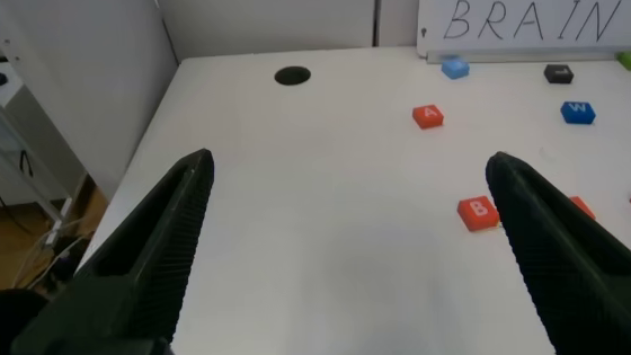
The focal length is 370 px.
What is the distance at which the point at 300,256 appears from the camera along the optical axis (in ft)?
1.164

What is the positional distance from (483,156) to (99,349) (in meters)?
0.451

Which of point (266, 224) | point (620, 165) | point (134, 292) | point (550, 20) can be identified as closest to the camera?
point (134, 292)

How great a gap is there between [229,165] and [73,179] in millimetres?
1205

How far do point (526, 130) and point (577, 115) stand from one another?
0.068m

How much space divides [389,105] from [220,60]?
12.50 inches

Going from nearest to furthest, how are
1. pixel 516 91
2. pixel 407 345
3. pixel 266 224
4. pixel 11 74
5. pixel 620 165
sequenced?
1. pixel 407 345
2. pixel 266 224
3. pixel 620 165
4. pixel 516 91
5. pixel 11 74

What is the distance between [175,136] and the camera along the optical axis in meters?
0.500

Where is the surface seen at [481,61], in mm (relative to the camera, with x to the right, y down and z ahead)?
(269, -188, 582)

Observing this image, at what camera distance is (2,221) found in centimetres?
137.6

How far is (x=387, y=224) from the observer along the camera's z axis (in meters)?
0.375

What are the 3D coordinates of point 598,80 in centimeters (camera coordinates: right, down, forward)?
(42.4, -14.5, 53.3)

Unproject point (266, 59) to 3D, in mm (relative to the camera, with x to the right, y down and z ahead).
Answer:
(-86, -208, 637)

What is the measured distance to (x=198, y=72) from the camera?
0.620m

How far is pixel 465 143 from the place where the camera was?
456 millimetres

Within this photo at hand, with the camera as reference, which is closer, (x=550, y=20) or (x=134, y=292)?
(x=134, y=292)

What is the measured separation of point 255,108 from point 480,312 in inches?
15.27

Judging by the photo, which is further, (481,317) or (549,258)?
(481,317)

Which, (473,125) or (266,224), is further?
(473,125)

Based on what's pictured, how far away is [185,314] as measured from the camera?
0.320 m

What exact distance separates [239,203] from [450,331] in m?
0.246

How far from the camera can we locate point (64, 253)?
1.197 m

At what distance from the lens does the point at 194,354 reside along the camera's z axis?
0.296m
